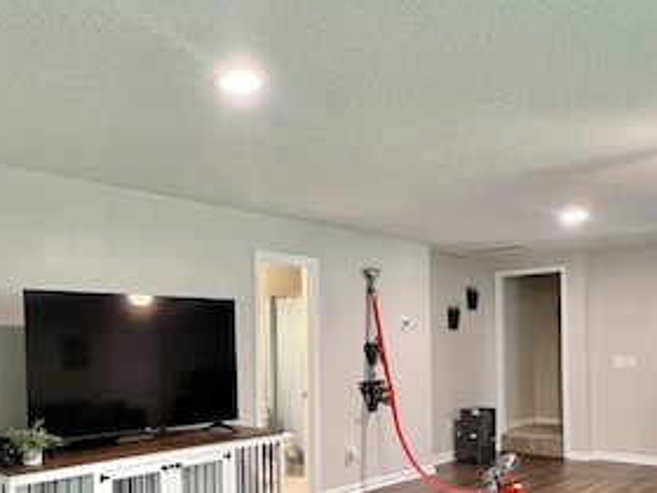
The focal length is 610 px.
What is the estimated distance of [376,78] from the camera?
2497 mm

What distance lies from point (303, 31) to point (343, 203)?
2493mm

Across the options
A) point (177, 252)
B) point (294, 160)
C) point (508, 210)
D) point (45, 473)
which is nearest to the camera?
point (45, 473)

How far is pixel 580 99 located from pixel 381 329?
10.9 ft

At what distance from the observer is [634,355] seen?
6.94m

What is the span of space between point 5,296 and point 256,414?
2068 mm

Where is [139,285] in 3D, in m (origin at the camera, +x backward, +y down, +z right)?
(-3.94, 0.28, -1.28)

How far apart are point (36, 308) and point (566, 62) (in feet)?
8.80

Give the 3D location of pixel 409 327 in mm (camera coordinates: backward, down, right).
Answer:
(-6200, 877, 786)

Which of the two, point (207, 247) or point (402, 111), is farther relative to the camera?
point (207, 247)

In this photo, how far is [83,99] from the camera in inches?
100

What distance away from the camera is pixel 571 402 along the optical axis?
7.20m

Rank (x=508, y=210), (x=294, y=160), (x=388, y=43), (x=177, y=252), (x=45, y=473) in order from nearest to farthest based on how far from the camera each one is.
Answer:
(x=388, y=43) → (x=45, y=473) → (x=294, y=160) → (x=177, y=252) → (x=508, y=210)

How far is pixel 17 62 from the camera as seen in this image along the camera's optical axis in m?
2.20

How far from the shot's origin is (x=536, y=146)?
3.43 m

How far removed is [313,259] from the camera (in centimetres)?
526

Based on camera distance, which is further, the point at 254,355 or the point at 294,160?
the point at 254,355

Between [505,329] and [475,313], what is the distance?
64 cm

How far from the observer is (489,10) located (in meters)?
2.07

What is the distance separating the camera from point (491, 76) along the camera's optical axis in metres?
2.55

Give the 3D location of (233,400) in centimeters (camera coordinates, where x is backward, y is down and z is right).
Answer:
(-396, 107, -66)

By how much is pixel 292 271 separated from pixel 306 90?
137 inches

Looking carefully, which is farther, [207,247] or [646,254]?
[646,254]
